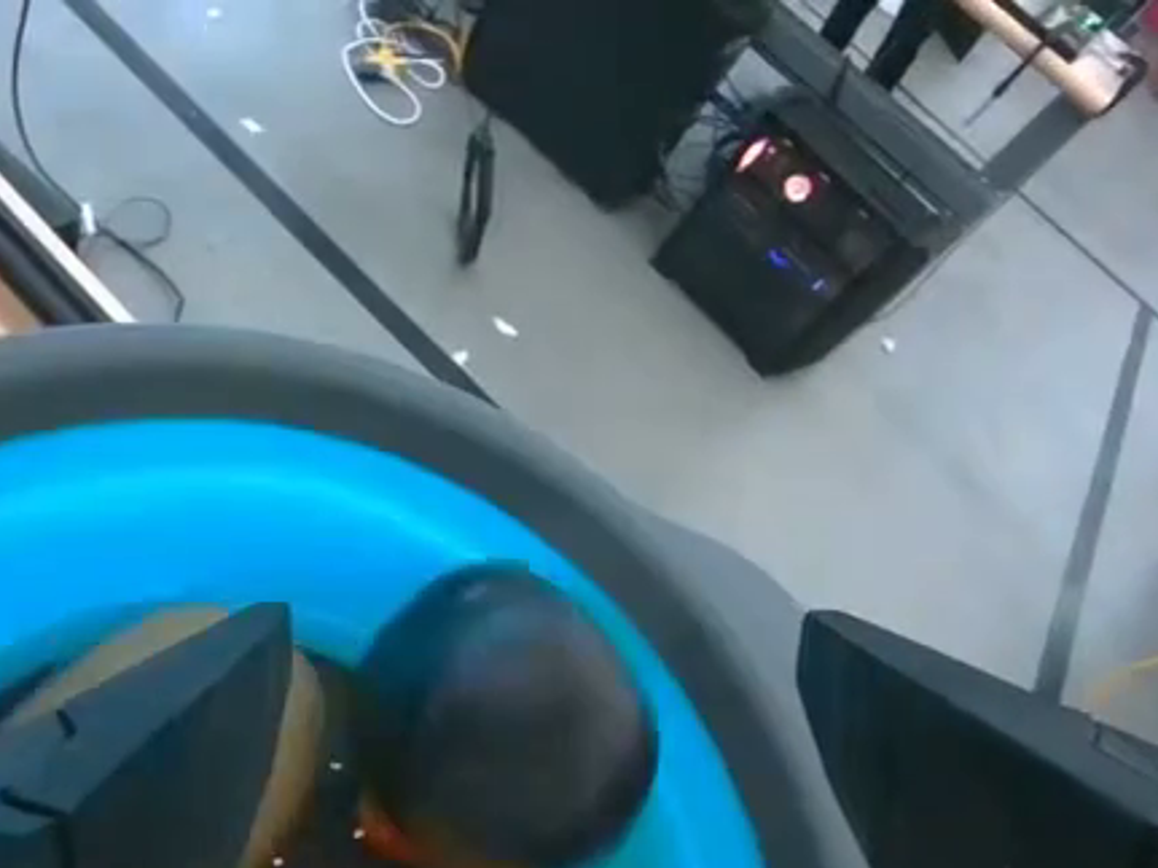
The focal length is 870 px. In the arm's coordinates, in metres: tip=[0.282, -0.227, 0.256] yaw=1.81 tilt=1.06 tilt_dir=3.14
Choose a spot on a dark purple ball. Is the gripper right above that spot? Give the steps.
Dark purple ball: at (501, 705)
Where the gripper would land: (417, 771)
Gap right in the image ~ 0.012 m
Gap up in the image ~ 0.010 m
Image right, in the arm's axes = (cos(yaw), sin(yaw)) = (cos(1.81), sin(1.81)) = (-0.237, 0.972)
Image up, in the arm's axes = (-sin(yaw), cos(yaw)) = (-0.972, -0.237)
Move = gap right * image right + gap up * image up = 0.012 * (-0.237, 0.972) + 0.010 * (-0.972, -0.237) = (-0.013, 0.009) m
New position = tip + move = (0.282, -0.227) + (-0.013, 0.009) = (0.269, -0.218) m
Distance to move = sqrt((-0.013)**2 + 0.009**2) = 0.016 m
Lined up (within 0.02 m)? 0.016 < 0.02, so yes
